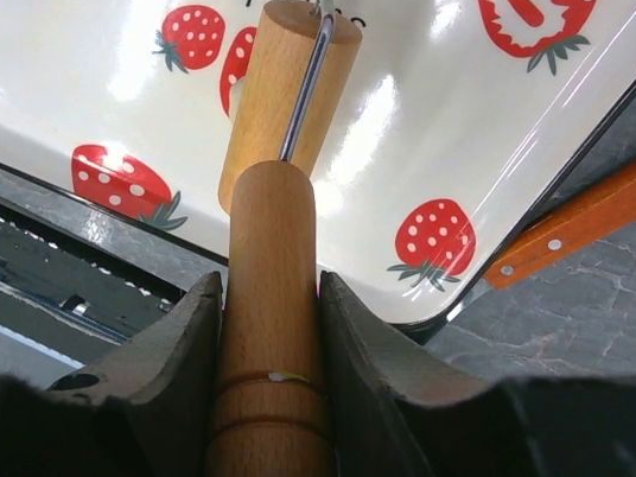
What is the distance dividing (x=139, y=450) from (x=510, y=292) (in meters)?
0.311

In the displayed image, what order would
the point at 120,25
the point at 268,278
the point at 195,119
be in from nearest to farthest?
the point at 268,278 < the point at 120,25 < the point at 195,119

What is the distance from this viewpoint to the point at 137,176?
0.316m

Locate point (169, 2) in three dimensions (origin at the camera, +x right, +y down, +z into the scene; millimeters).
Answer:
(-76, -121, 253)

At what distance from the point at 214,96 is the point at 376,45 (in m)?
0.092

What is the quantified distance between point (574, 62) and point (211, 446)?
240mm

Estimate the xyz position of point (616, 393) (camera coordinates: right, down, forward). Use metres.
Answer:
(0.020, 0.010, 0.036)

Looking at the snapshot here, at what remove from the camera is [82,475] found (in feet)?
0.144

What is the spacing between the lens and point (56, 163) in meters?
0.319

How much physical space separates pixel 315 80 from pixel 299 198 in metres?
0.049

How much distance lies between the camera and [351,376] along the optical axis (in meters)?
0.076

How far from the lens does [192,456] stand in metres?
0.080

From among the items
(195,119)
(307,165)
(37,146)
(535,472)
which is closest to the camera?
(535,472)

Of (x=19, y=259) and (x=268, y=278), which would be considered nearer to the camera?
(x=268, y=278)

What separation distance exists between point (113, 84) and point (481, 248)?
23.4 cm

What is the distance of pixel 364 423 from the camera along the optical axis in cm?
6.3

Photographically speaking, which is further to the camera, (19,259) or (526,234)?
(19,259)

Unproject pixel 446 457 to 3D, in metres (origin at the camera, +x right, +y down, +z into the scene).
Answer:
(0.011, 0.019, 0.045)

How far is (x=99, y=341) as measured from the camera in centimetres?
40.8

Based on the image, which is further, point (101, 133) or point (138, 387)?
point (101, 133)

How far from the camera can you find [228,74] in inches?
10.66

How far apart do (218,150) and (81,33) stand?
0.098 meters

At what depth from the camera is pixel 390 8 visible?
0.244 meters
